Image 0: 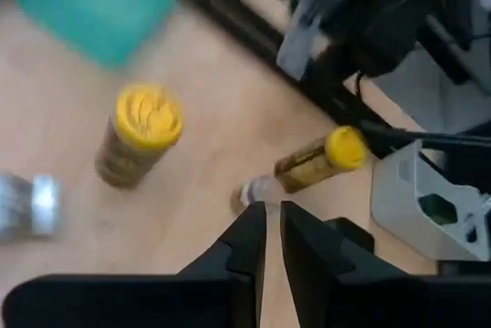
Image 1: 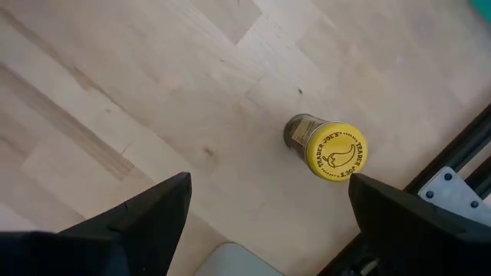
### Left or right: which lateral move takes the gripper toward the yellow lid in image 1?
right

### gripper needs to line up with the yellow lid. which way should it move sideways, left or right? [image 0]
left

